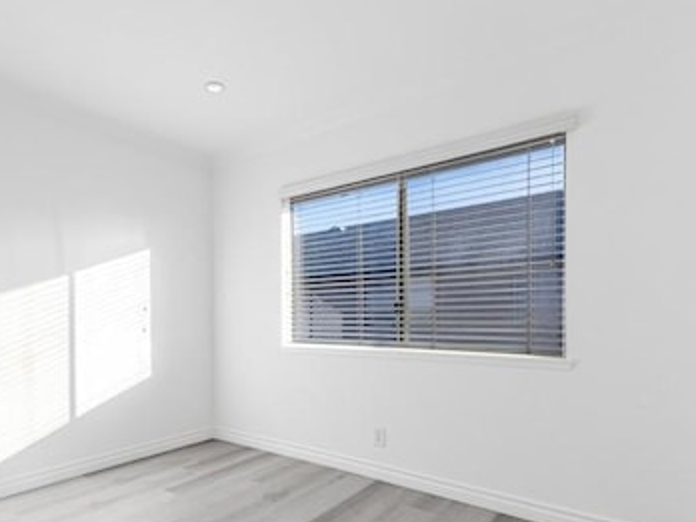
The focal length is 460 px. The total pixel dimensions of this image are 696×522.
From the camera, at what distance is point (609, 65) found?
107 inches

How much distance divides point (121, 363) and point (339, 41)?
2.53m

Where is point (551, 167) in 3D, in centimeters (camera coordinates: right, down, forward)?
(101, -46, 285)

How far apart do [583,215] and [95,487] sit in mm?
3206

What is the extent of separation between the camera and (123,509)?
2.26 metres

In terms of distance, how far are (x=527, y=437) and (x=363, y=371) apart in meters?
1.04

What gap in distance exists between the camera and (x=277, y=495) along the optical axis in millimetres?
2634

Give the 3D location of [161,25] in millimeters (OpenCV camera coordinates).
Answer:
(-945, -1142, 2274)

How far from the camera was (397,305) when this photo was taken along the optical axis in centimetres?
323

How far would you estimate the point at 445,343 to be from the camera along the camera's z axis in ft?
9.93

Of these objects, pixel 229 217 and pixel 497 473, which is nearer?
pixel 497 473

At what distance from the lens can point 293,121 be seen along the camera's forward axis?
3.49 metres

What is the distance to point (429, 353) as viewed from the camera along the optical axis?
299cm

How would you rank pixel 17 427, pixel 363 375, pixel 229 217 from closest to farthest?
pixel 17 427 < pixel 363 375 < pixel 229 217

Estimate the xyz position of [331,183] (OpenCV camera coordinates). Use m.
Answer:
(-0.18, -0.53, 3.49)

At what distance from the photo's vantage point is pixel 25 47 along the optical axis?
2.27 m

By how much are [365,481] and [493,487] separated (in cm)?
77

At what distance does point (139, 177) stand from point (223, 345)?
5.15 ft

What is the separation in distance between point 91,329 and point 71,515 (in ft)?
4.14

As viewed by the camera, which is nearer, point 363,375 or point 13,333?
point 13,333

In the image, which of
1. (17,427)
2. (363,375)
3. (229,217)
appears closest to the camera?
(17,427)

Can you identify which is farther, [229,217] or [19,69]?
[229,217]

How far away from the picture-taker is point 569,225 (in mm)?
2721
